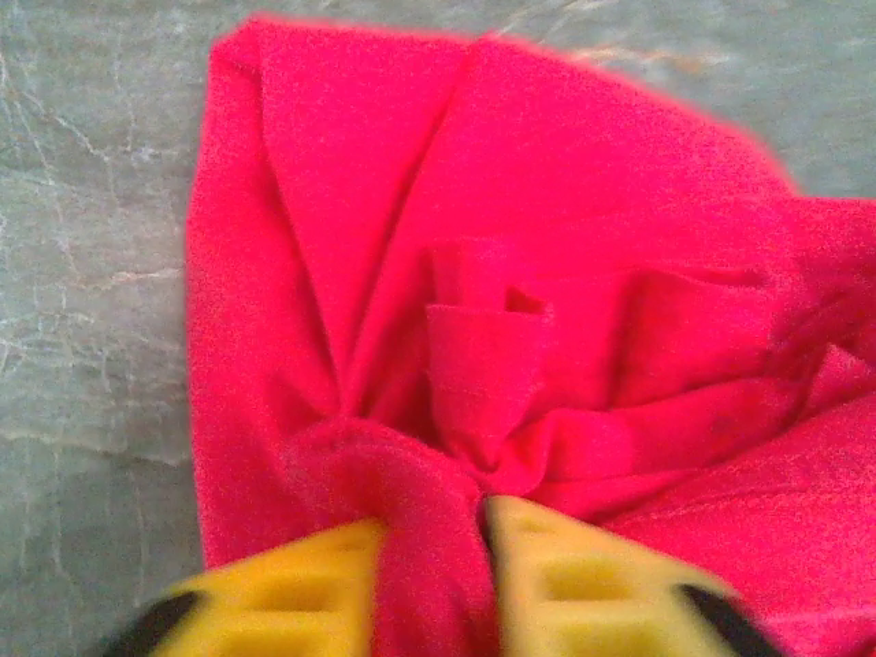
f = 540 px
<question>how far sideways is the red cloth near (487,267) from the tool tip
Use millimeters. Number only. Positive means left.</question>
<answer>-11</answer>
<question>Give the along-axis distance from the fingertip plane to the red cloth. Use millimeters. Number only.</question>
<answer>52</answer>
<question>Determine the vertical component, in the gripper camera image, of the red cloth's offset from the gripper's pointing line. Use millimeters. Number only. Count up as positive.</question>
<answer>+30</answer>
